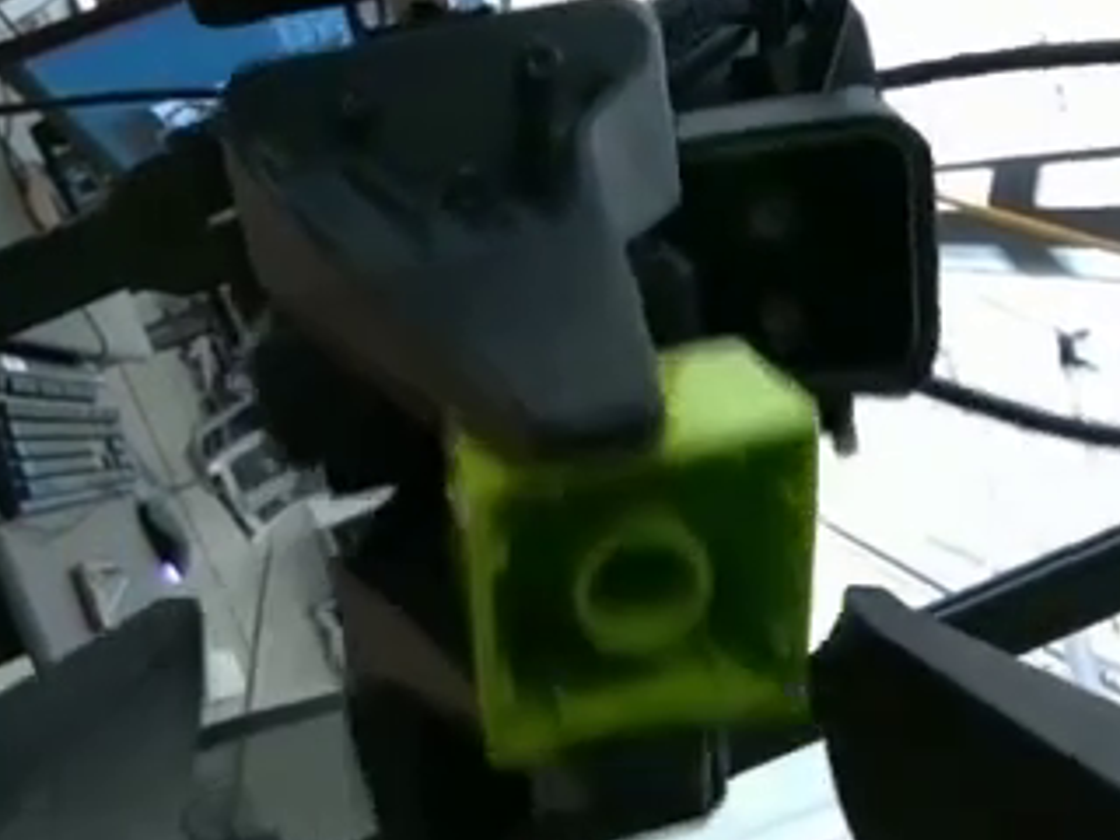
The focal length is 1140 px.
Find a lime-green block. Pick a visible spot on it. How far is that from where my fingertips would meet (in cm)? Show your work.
Where the fingertips would meet: at (513, 639), depth ≈ 11.0 cm
Lime-green block: at (635, 554), depth ≈ 9.7 cm
Ahead = object depth − fingertip depth = 9.7 − 11.0 = -1.3 cm
Right of the fingertips ≈ 0.9 cm
Down from the fingertips ≈ -0.9 cm
Straight-line distance = √(ahead² + right² + down²) = √((-1.3)² + 0.9² + (-0.9)²) = 1.8 cm
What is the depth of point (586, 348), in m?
0.098
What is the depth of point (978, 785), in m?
0.079
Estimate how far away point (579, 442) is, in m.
0.090
